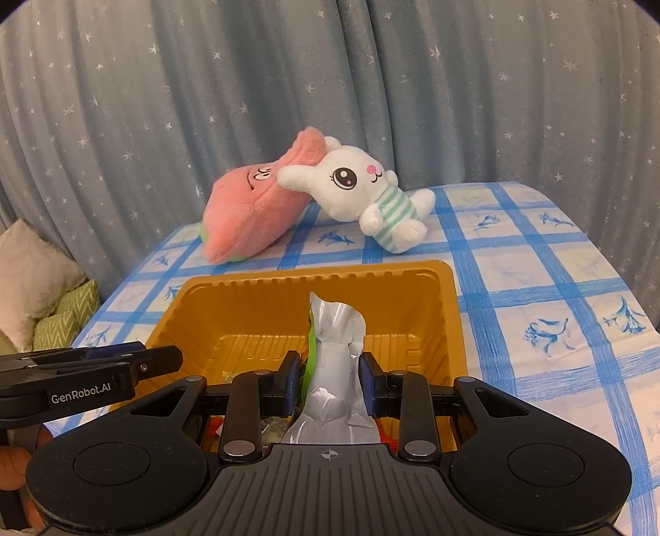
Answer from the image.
Work out how far the silver snack packet @ (336, 351) is from the camera's viewpoint. Use centimetres. Roughly is fine. -> around 14 cm
How far off is the spot at (218, 511) from the orange tray @ (313, 278)? Use centimetres. Roughly is fine. -> around 24 cm
Distance, the spot at (448, 68) to the silver snack packet @ (336, 351)? Use centimetres. Roughly is fine. -> around 53 cm
